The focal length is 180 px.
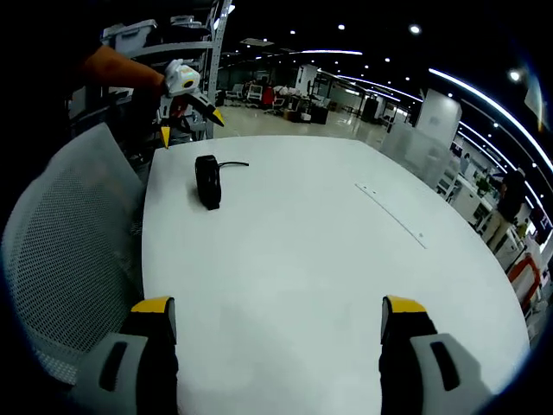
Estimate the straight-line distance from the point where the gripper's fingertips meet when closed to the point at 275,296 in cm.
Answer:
12.6

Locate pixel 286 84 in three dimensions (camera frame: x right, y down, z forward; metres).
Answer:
(0.250, -4.586, 5.320)

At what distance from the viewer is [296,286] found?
25.6cm

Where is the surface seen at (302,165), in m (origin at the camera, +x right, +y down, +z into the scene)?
(0.076, -0.155, 0.577)

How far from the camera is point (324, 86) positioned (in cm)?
517.4

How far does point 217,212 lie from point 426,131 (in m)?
5.469

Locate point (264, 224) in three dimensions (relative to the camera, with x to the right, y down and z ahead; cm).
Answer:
(-2.7, 2.1, 34.4)

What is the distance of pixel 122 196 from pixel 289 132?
11.802ft

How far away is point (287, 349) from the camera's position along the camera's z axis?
18.1cm

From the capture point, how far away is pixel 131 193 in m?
0.312

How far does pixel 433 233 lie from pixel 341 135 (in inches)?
169.40

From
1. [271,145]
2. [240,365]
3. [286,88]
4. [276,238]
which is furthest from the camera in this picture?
[286,88]

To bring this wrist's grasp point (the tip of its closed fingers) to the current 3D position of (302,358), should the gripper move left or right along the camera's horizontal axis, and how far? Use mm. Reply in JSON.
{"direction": "right", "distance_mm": 25}

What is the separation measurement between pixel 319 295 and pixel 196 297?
0.176 meters

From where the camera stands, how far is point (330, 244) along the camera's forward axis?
332 mm

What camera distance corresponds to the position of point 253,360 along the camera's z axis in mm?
164

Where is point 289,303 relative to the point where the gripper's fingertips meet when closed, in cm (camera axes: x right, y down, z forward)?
(1.1, 6.3, 10.8)

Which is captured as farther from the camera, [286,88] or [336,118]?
[336,118]

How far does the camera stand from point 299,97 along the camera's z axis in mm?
4295

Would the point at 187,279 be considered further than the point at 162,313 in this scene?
Yes

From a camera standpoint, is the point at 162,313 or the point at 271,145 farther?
the point at 271,145

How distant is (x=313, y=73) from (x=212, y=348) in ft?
23.254

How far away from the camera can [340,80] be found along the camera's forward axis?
4991 millimetres

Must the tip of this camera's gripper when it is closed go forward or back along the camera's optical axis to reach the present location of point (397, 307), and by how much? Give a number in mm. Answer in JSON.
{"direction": "back", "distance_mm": 40}

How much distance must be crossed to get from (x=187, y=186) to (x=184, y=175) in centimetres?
5.6

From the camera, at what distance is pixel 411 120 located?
13.320 feet

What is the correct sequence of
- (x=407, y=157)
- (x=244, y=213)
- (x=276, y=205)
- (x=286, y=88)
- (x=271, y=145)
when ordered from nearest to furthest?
(x=244, y=213)
(x=276, y=205)
(x=271, y=145)
(x=407, y=157)
(x=286, y=88)
